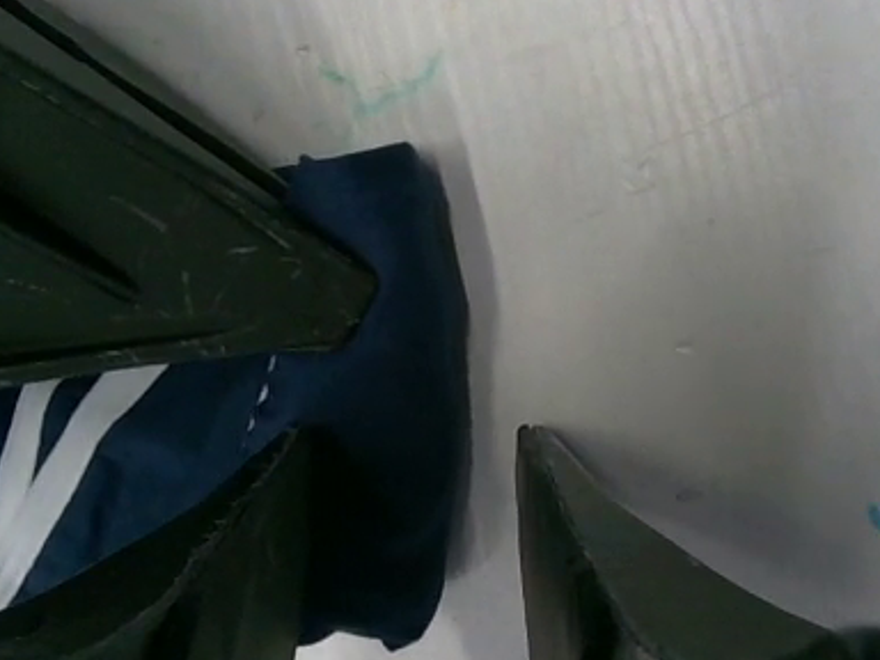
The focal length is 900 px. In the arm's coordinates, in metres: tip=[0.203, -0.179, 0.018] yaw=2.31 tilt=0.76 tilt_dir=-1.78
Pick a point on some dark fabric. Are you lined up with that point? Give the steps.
Dark fabric: at (381, 402)
Spot straight below the gripper: (421, 436)
Gap right in the image: about -0.004 m
Gap up in the image: about 0.008 m
Image right, in the arm's axes = (cos(yaw), sin(yaw)) = (cos(2.31), sin(2.31)) = (-0.674, 0.739)
Image up, in the arm's axes = (-sin(yaw), cos(yaw)) = (-0.739, -0.674)
Move = gap right * image right + gap up * image up = -0.004 * (-0.674, 0.739) + 0.008 * (-0.739, -0.674) = (-0.003, -0.008) m
Goal = tip + move = (0.203, -0.179) + (-0.003, -0.008) = (0.200, -0.187) m
Distance to move = sqrt((-0.003)^2 + (-0.008)^2) = 0.009 m
Lined up (within 0.02 m)? 0.009 < 0.02, so yes
